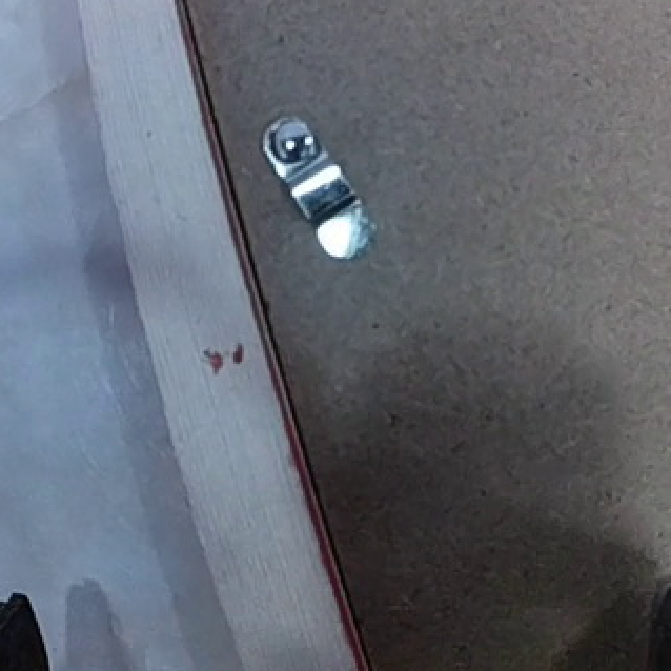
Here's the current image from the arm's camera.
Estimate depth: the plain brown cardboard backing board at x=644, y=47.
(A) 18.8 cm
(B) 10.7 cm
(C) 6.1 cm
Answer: B
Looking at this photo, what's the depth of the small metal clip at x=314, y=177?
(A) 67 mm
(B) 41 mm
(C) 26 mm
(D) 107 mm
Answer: D
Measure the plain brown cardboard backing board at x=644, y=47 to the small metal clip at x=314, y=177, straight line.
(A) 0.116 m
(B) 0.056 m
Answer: B
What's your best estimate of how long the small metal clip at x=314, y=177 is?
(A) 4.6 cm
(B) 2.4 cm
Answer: B
